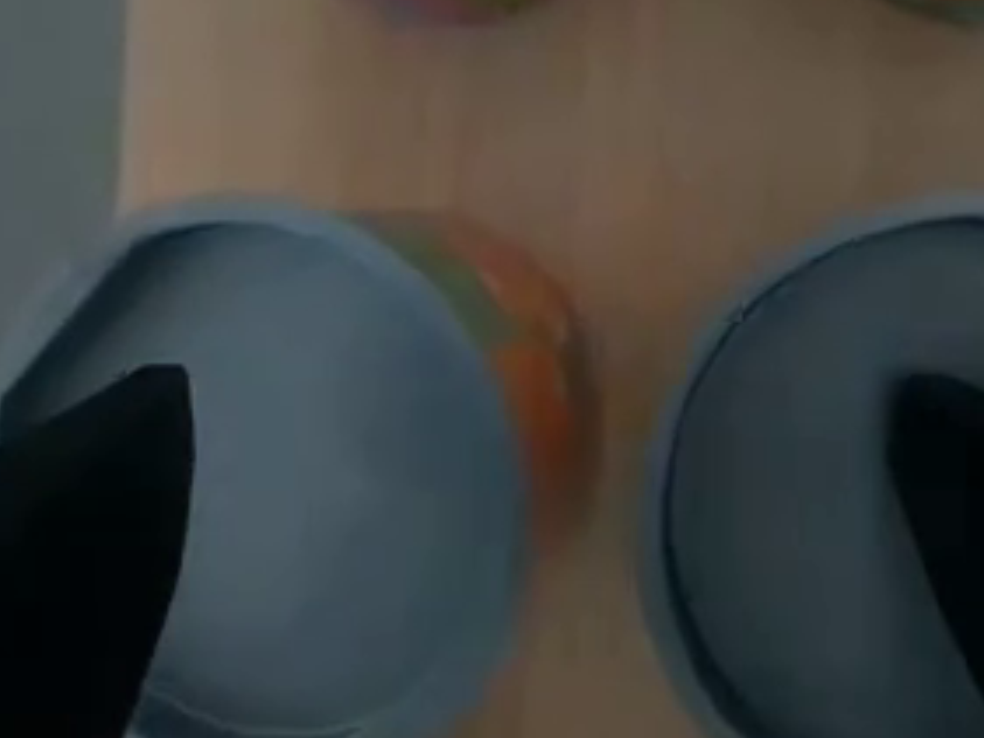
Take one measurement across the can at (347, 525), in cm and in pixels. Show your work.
Physical size ≈ 5.6 cm
Edges: (203, 201), (439, 732)
Apparent size = √((439 − 203)² + (732 − 201)²) = 581 px
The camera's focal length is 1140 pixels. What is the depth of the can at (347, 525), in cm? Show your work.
Distance = focal length × physical size ÷ apparent size = 1140 × 5.6 ÷ 581 = 11.0 cm
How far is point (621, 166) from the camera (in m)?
0.159
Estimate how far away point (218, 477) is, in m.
0.117
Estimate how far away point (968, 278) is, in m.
0.100
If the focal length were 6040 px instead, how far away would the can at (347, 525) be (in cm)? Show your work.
Distance = focal length × physical size ÷ apparent size = 6040 × 5.6 ÷ 581 = 58.2 cm
